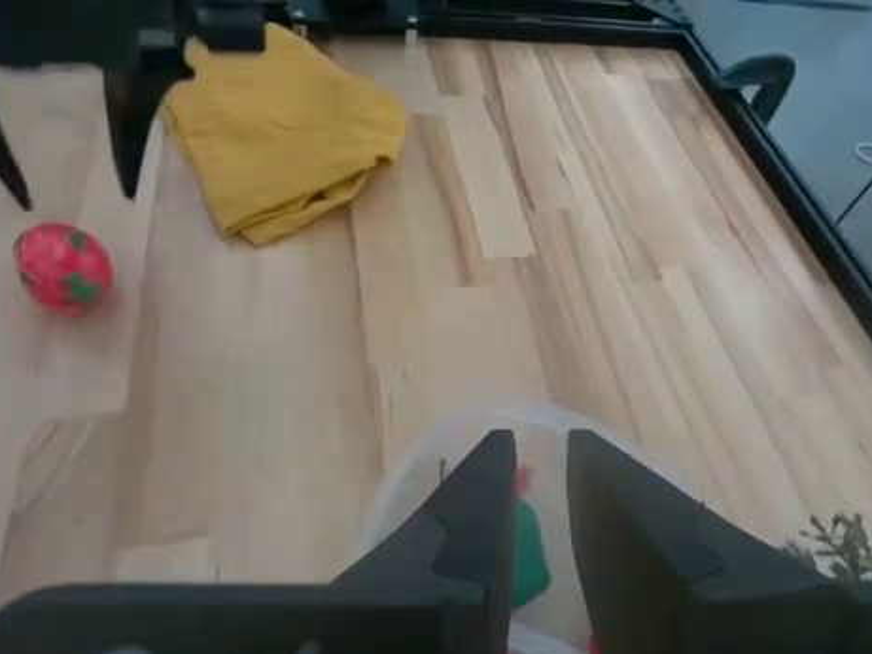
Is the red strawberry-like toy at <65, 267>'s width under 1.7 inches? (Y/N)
N
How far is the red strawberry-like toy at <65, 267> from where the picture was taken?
~13.5 inches
